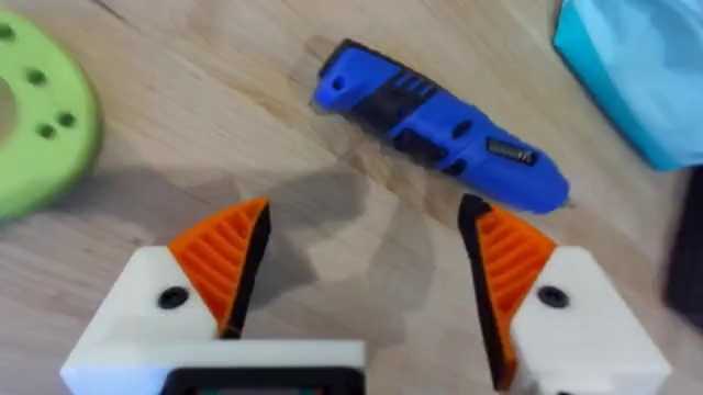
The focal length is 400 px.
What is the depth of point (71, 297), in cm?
18.6
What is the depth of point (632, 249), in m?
0.40
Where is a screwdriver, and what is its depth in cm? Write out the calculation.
Position in the image: (441, 125)
Edges: (427, 166), (462, 101)
Size in pixels = √((462 − 427)² + (166 − 101)²) = 74 px
True size ≈ 4.5 cm
Distance from the camera = focal length × true size ÷ size in pixels = 400 × 4.5 ÷ 74 = 24.3 cm
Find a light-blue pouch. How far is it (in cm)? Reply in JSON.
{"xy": [636, 66], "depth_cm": 33.3}
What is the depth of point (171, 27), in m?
0.20
